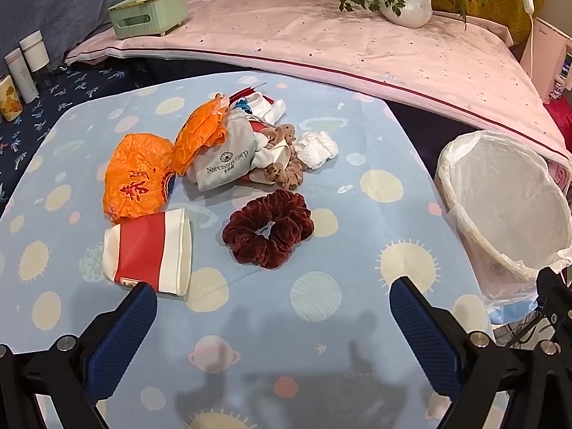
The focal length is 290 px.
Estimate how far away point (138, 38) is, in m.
0.610
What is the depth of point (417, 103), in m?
0.417
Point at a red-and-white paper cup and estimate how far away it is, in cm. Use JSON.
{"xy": [149, 248], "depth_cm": 25.0}
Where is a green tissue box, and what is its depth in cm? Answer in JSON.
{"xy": [152, 11], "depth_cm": 55.1}
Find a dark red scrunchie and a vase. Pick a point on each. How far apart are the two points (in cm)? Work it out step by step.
Dark red scrunchie: at (282, 206), depth: about 28.3 cm
Vase: at (415, 13), depth: about 58.9 cm
Difference across the image: about 63.7 cm
Depth difference = 58.9 - 28.3 = 30.6 cm
Distance = sqrt(difference across the image^2 + depth difference^2) = sqrt(63.7^2 + 30.6^2) = 70.7 cm
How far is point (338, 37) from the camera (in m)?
0.553
